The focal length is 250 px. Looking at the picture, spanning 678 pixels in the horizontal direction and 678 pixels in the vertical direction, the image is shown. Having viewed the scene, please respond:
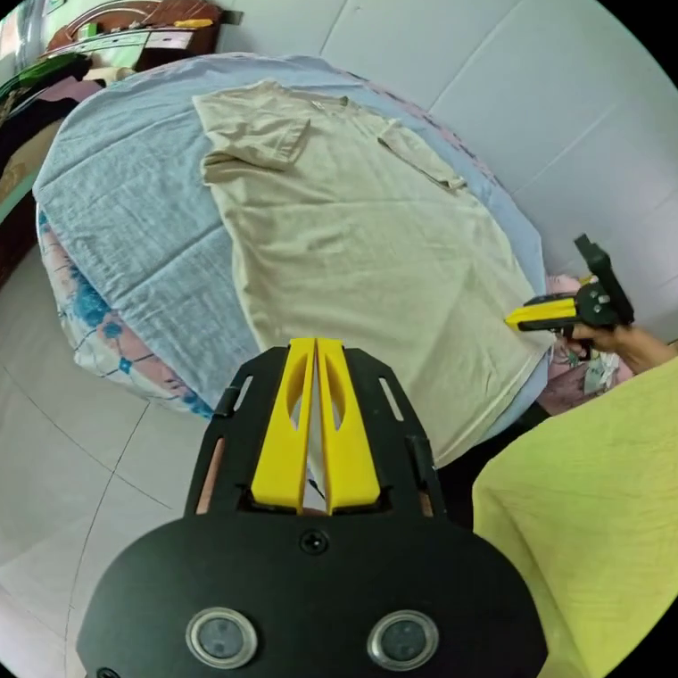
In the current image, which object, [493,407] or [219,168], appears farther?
[493,407]

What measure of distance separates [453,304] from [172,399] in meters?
0.42

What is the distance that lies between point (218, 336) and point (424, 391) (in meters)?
0.26

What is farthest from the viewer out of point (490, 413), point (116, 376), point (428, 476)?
point (490, 413)

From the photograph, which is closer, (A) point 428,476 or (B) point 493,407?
(A) point 428,476

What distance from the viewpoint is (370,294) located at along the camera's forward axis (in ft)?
1.09

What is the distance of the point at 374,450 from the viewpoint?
0.07 meters

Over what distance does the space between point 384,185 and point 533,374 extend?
1.669 feet

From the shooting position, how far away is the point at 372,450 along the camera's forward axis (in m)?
0.07

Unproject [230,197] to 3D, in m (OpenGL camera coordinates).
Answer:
(-0.141, 0.191, -0.287)

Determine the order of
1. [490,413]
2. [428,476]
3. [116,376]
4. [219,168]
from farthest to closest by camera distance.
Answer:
1. [490,413]
2. [219,168]
3. [116,376]
4. [428,476]

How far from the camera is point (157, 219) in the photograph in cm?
24.3

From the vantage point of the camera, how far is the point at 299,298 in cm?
28.6

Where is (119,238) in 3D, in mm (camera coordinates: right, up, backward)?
(-261, 125, -215)

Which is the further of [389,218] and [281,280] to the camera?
[389,218]

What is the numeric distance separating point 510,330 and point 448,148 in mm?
780

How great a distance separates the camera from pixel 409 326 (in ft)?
1.12

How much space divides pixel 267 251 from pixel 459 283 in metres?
0.34

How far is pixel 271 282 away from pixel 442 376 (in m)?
0.26

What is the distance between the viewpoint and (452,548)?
1.74 inches

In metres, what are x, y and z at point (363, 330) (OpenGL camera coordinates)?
(0.030, 0.011, -0.309)

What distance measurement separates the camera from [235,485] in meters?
0.06

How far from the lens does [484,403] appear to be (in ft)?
1.19
